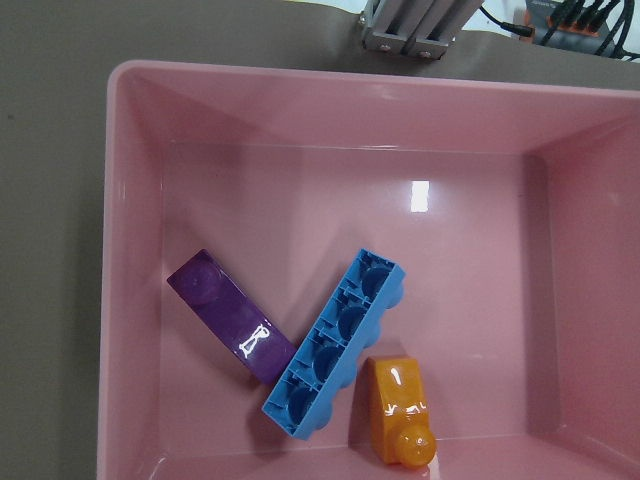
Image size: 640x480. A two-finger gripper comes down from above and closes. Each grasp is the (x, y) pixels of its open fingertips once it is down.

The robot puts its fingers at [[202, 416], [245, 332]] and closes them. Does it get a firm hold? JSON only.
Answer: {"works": false, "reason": "finger_hits_object"}

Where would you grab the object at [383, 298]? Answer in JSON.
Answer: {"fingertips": [[237, 382], [279, 301]]}

